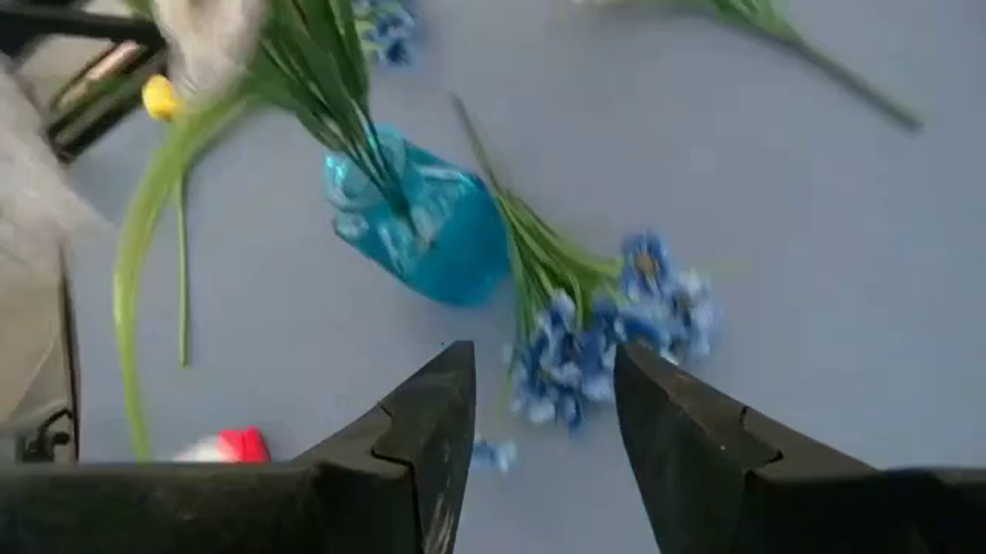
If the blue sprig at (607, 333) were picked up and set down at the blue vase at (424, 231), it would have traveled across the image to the left.
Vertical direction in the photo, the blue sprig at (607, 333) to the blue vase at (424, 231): up.
